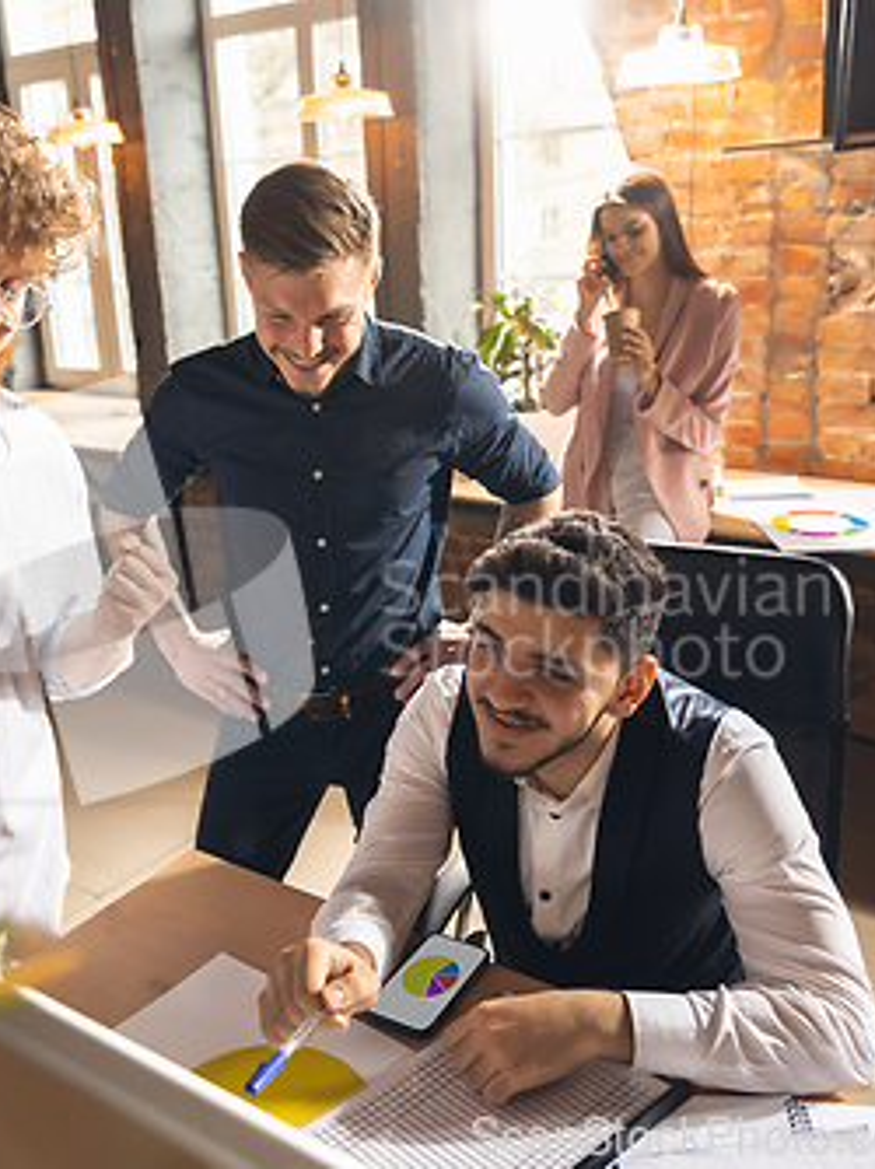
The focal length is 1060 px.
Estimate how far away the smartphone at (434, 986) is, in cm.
123.1
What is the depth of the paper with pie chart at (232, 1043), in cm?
116.2
